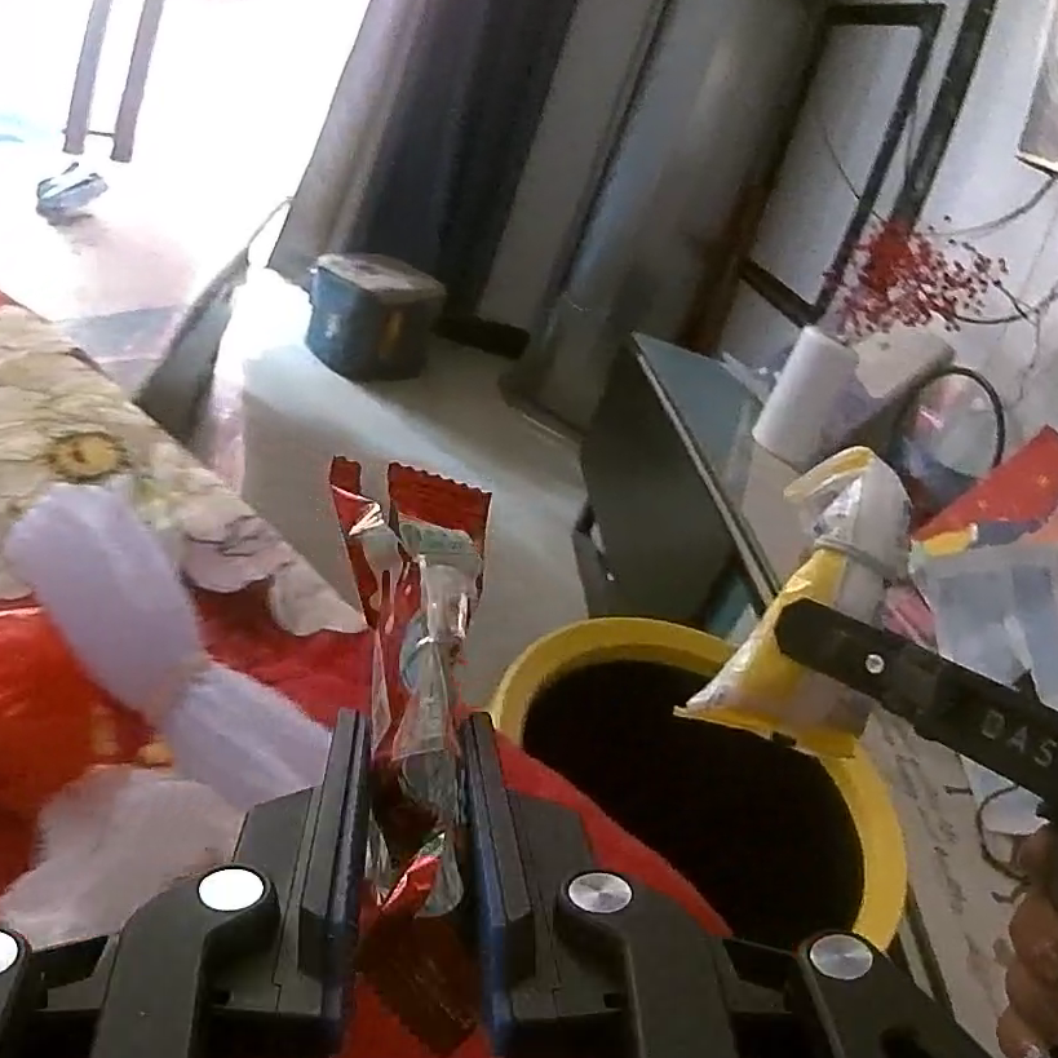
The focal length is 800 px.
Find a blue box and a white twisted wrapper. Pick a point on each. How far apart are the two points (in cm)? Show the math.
Blue box: at (376, 315), depth ≈ 184.7 cm
White twisted wrapper: at (150, 625), depth ≈ 22.7 cm
Gap in the image plane ≈ 56.6 cm
Depth gap = 184.7 − 22.7 = 162.0 cm
Total distance = √(gap in the image plane² + depth gap²) = √(56.6² + 162.0²) = 171.6 cm
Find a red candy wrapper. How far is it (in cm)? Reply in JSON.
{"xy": [421, 651], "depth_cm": 11.8}
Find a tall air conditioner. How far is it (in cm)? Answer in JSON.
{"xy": [680, 109], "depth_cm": 156.7}
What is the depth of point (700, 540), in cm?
96.9
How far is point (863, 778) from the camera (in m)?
0.438
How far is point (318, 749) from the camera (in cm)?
23.6
